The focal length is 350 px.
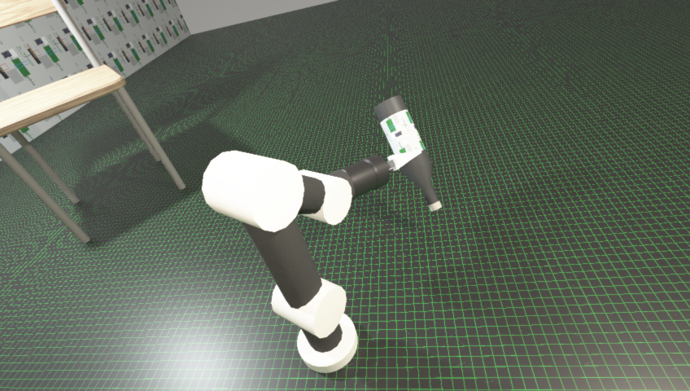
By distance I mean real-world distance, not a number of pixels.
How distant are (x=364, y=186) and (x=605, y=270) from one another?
0.551 m

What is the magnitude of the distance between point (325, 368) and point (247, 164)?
0.467 m

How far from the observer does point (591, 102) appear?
1.284m

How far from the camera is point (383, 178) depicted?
812 millimetres

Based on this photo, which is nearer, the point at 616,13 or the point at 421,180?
the point at 421,180

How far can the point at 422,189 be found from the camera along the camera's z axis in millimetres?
903

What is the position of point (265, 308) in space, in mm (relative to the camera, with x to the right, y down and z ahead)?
(-199, 283, 890)

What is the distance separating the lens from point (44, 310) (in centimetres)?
106.4

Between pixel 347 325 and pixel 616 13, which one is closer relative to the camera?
pixel 347 325

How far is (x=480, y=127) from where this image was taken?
1.316 metres

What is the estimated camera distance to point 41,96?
123.5 cm

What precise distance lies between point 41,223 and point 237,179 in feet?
5.042

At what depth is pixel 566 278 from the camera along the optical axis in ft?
2.538

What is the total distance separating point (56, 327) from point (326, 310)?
0.873m

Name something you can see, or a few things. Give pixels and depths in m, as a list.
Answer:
- bottle (408, 142): 0.875 m

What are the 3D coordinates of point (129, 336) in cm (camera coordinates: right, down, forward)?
(-55.5, 36.4, 91.5)

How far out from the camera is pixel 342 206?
0.742 metres

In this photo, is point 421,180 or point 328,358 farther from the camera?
point 421,180
